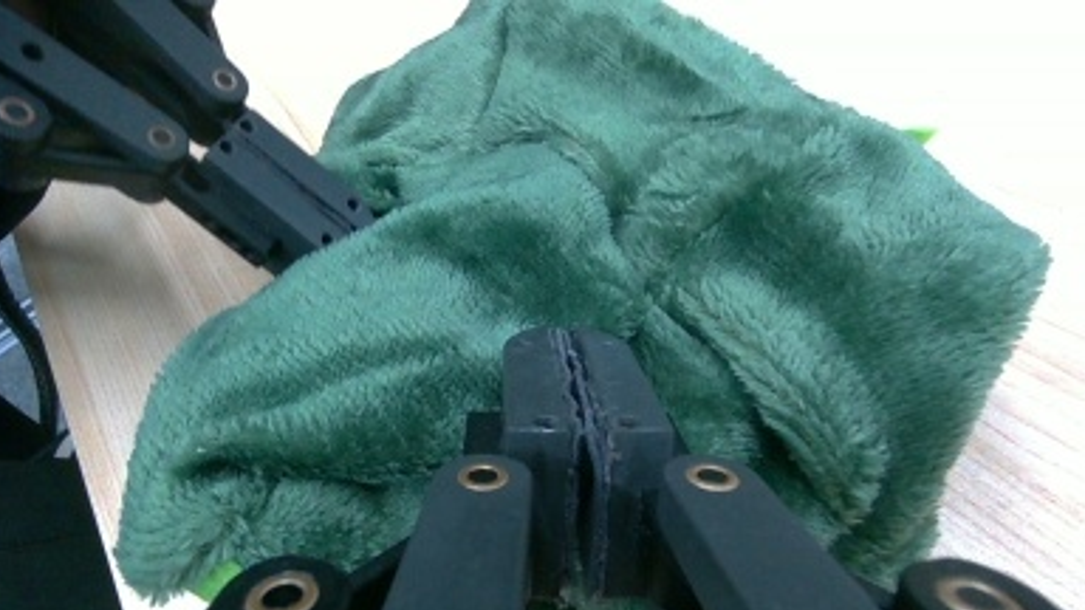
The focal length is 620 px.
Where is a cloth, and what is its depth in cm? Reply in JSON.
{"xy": [645, 241], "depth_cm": 11.6}
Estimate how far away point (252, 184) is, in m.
0.127
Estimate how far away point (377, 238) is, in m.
0.108
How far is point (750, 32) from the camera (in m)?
0.207
